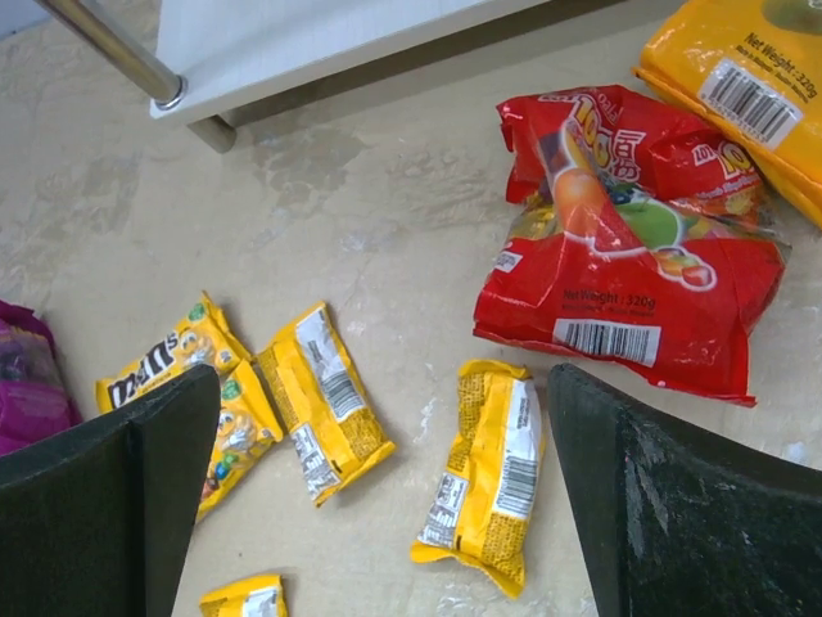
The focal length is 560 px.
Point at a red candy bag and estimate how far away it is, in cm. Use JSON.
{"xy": [633, 282], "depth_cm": 24.1}
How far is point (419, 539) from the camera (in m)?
0.310
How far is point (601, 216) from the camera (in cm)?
24.5
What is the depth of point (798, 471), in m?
0.080
